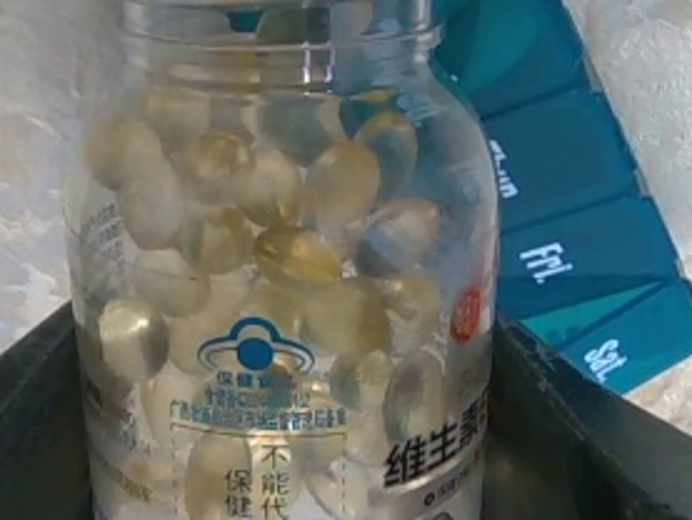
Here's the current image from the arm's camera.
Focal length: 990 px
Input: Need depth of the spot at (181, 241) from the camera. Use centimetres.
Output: approx. 9.6 centimetres
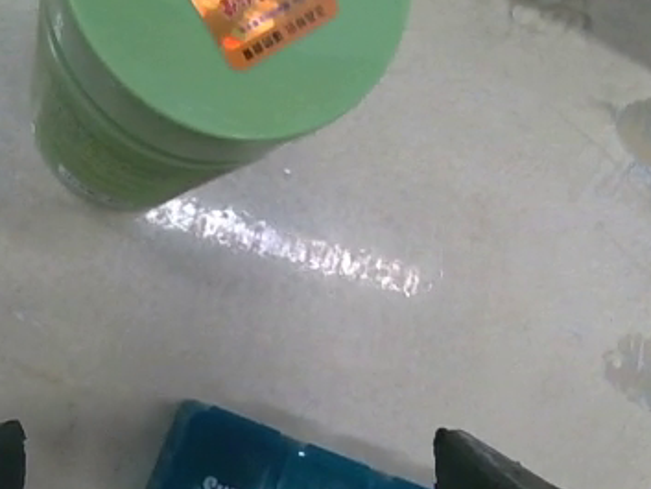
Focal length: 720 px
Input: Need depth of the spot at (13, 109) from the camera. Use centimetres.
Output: approx. 18.3 centimetres
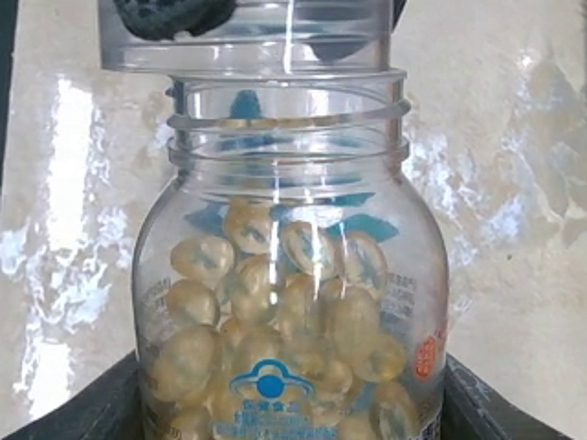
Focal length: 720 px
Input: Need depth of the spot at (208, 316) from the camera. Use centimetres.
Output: approx. 9.8 centimetres
